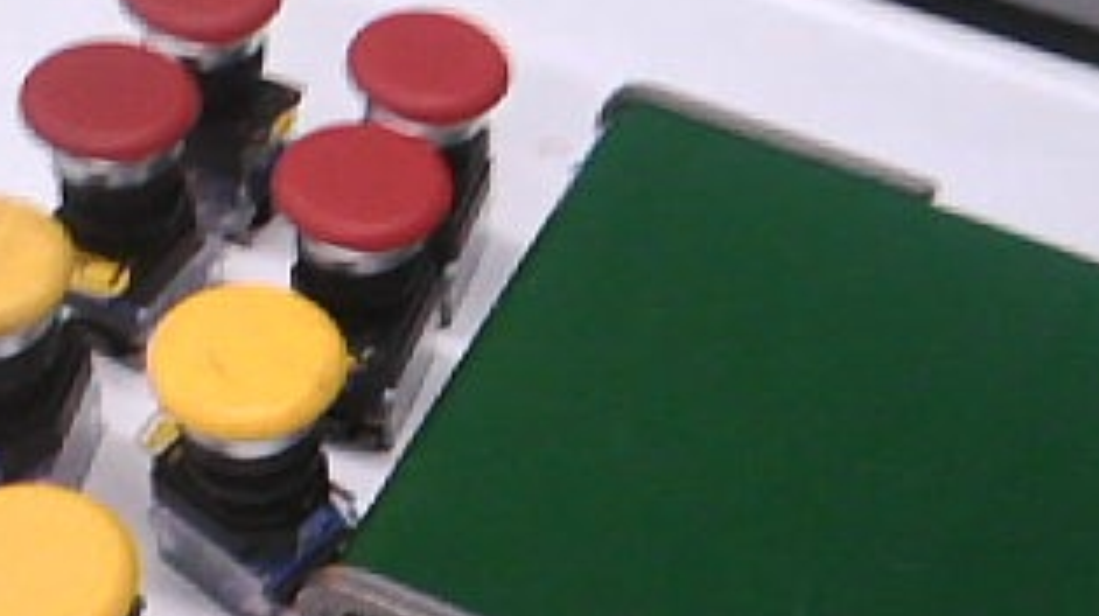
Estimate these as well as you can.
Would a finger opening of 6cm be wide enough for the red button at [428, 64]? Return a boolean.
True
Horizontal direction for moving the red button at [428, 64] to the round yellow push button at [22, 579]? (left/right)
Left.
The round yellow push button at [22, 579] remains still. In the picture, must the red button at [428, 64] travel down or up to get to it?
Down.
